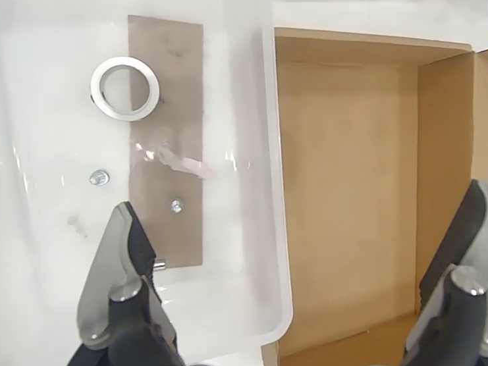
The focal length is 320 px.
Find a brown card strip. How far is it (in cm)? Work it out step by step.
Location: (168, 47)
Opposite edges: (165, 20), (165, 261)
Span in the image = 261 - 20 = 241 px
Physical span: about 21.1 cm
Distance from the camera = focal length * physical span / span in the image = 320 * 21.1 / 241 = 28.0 cm
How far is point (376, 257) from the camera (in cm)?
36.9
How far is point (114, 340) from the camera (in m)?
0.073
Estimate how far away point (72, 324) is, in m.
0.262
